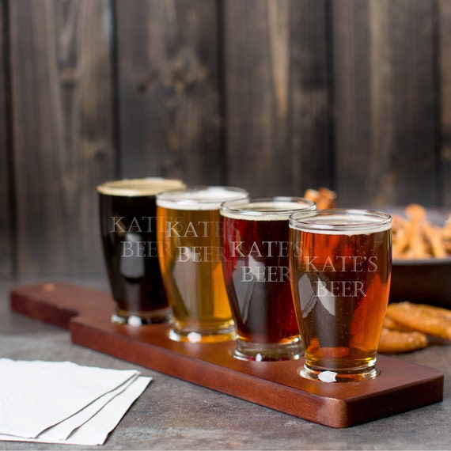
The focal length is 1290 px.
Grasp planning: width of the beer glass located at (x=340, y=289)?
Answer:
roughly 2 inches
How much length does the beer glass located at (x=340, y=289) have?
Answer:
roughly 4 inches
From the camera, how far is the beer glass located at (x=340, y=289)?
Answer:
roughly 31 inches
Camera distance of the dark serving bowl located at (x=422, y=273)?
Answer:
roughly 37 inches
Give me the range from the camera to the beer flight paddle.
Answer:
roughly 33 inches
